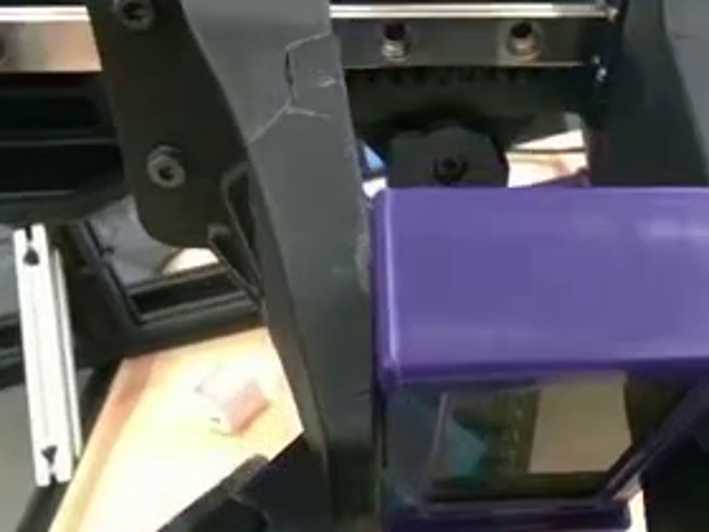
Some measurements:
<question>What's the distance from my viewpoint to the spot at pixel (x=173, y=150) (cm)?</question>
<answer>Roughly 11.8 cm.</answer>
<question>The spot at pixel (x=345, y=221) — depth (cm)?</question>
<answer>9.0 cm.</answer>
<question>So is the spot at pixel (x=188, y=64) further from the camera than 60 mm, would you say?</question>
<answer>yes</answer>
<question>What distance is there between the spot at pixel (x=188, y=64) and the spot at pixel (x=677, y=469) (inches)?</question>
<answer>That's roughly 3.0 in.</answer>
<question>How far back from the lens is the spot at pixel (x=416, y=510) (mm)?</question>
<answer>94 mm or so.</answer>
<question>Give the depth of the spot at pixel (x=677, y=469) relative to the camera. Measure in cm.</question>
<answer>Estimated at 8.3 cm.</answer>
